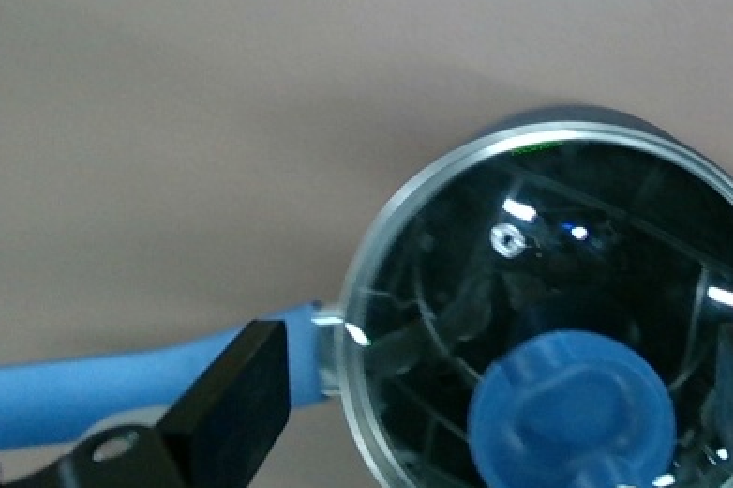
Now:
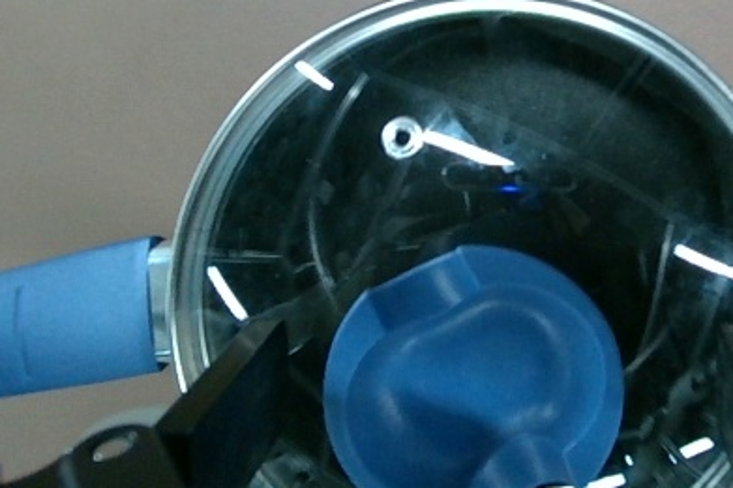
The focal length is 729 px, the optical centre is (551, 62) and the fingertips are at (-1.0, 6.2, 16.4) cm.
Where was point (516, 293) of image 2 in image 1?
[600, 361]
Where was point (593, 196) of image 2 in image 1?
[641, 246]
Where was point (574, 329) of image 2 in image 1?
[639, 384]
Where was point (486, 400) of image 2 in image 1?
[579, 433]
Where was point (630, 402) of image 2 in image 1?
[676, 422]
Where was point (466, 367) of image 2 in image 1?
[565, 411]
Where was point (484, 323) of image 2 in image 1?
[577, 380]
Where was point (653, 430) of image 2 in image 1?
[694, 439]
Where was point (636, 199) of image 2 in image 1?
[675, 247]
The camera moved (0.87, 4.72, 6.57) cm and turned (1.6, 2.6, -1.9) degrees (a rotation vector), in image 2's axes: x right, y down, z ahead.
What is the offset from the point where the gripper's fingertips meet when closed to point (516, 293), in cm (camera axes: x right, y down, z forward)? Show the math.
Match in image 1: (600, 361)
Lens distortion: small
Without the rotation = (600, 361) rotated by (-1.6, -2.6, 1.9) degrees = (557, 385)
Parallax in y = 385 - 293 = 92 px
Pixels from centre = 385 - 62 = 323 px
Depth = (focal length * move down - pixels from centre * move ahead) / parallax = (729 * 4.72 - 323 * 6.57) / 92 = (3440.88 - 2122.11) / 92 = 1318.77 / 92 = 14.3 cm
Right of the camera = (x - centre x) * depth / focal length = (516 - 551) * 14.3 / 729 = -0.7 cm
Down from the camera = (y - centre y) * depth / focal length = (293 - 62) * 14.3 / 729 = 4.5 cm
Offset = (right, down, depth) - fingertips = (-0.7, 4.5, 14.3) - (-1.0, 6.2, 16.4) = (0.3, -1.7, -2.1) cm
Would closing now pinch that exact spot? no
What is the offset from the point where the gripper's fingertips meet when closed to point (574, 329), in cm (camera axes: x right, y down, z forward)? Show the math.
Match in image 1: (639, 384)
Lens distortion: small
Without the rotation = (639, 384) rotated by (-1.6, -2.6, 1.9) degrees = (595, 409)
Parallax in y = 409 - 329 = 80 px
Pixels from centre = 409 - 62 = 347 px
Depth = (focal length * move down - pixels from centre * move ahead) / parallax = (729 * 4.72 - 347 * 6.57) / 80 = (3440.88 - 2279.79) / 80 = 1161.09 / 80 = 14.5 cm
Right of the camera = (x - centre x) * depth / focal length = (574 - 551) * 14.5 / 729 = 0.5 cm
Down from the camera = (y - centre y) * depth / focal length = (329 - 62) * 14.5 / 729 = 5.3 cm
Offset = (right, down, depth) - fingertips = (0.5, 5.3, 14.5) - (-1.0, 6.2, 16.4) = (1.5, -0.9, -1.9) cm
Would closing now pinch that exact spot? maybe
